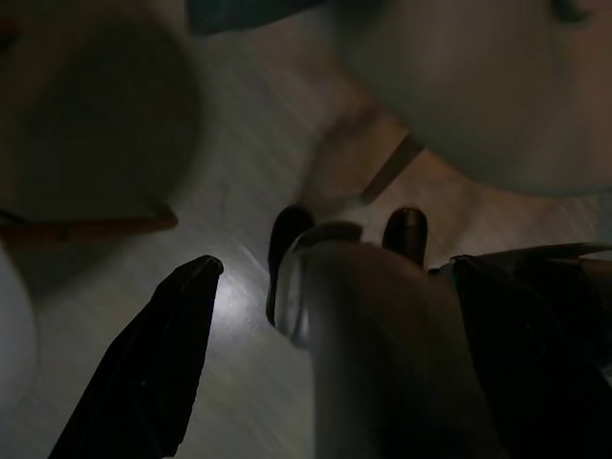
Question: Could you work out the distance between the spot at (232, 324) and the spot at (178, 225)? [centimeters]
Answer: 17 cm

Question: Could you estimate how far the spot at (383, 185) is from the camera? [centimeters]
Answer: 59 cm

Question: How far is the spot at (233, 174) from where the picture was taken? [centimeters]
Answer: 58 cm

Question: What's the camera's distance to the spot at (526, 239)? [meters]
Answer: 0.61 m

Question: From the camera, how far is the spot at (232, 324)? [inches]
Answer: 24 in

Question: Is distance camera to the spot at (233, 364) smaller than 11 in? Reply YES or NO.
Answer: NO

